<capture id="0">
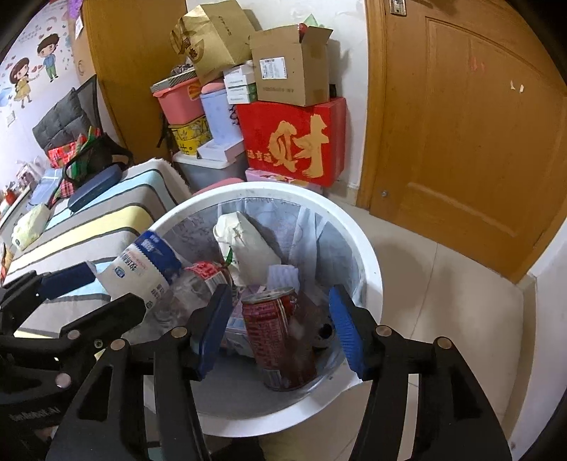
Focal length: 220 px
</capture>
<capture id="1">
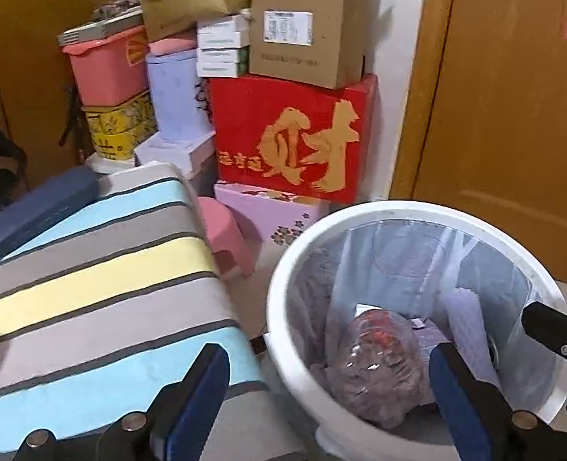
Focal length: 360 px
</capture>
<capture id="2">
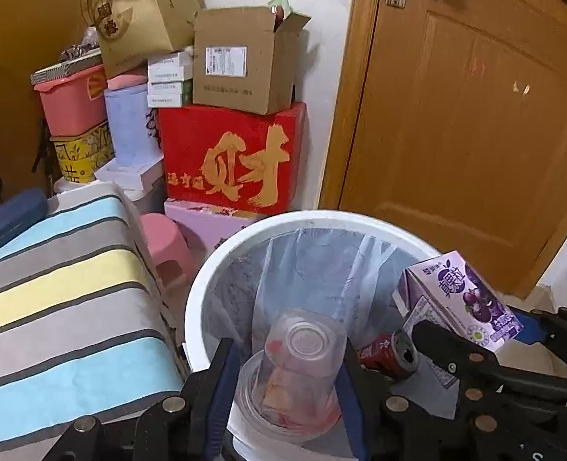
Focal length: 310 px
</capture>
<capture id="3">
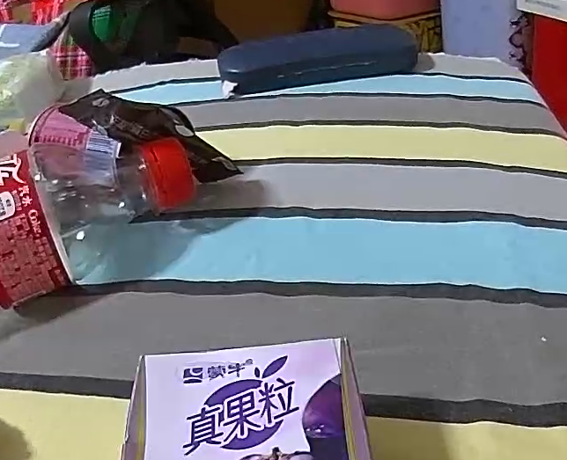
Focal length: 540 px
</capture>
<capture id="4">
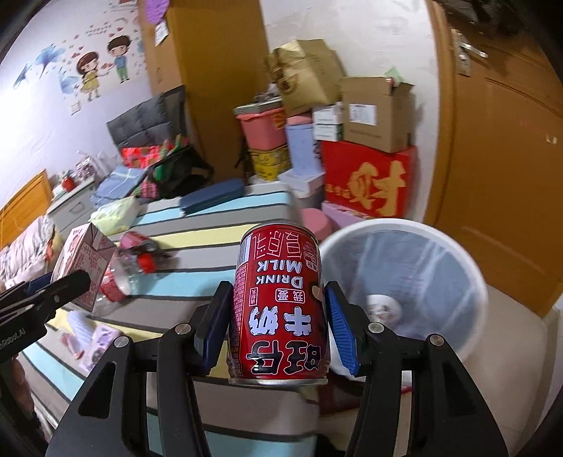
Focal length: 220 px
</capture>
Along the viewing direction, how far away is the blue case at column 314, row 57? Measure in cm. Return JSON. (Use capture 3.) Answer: {"value_cm": 37.2}
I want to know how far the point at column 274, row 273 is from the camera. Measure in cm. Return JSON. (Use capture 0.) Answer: {"value_cm": 21.0}
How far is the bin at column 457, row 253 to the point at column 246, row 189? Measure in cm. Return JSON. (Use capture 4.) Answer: {"value_cm": 41.7}
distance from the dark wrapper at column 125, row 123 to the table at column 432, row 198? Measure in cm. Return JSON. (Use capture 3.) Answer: {"value_cm": 13.5}
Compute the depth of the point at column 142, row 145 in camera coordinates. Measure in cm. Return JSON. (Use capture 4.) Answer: {"value_cm": 80.2}
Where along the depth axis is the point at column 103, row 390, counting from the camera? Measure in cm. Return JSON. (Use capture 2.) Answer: {"value_cm": 14.4}
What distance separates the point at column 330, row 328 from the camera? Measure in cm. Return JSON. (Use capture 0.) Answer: {"value_cm": 20.5}
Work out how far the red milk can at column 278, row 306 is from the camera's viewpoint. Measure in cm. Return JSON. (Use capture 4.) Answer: {"value_cm": 8.6}
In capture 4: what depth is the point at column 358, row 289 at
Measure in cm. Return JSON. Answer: {"value_cm": 34.8}
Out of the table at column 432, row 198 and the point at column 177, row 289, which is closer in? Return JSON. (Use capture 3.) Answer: {"value": "point at column 177, row 289"}
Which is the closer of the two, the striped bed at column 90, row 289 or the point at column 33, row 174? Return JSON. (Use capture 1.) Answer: {"value": "striped bed at column 90, row 289"}
